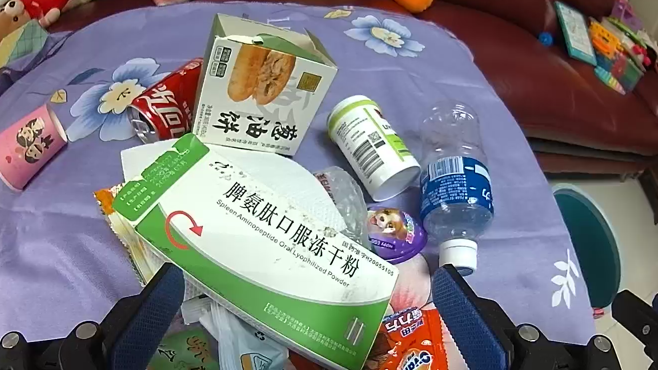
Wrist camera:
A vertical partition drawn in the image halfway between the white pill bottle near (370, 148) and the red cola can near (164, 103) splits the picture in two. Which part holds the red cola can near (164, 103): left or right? left
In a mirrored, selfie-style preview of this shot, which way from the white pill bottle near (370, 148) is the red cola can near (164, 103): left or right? right
